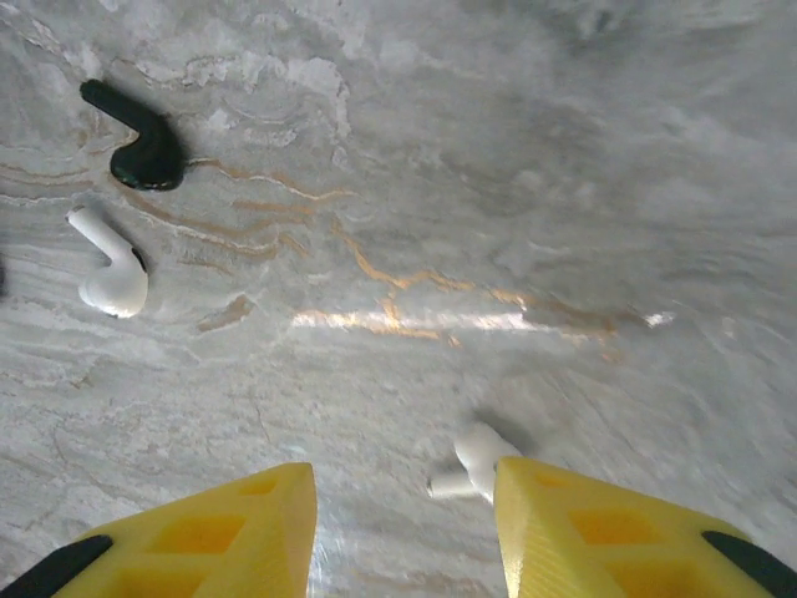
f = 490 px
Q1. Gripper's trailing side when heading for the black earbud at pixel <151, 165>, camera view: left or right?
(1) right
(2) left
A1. 1

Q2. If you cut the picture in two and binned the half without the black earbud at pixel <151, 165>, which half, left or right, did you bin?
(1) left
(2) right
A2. 2

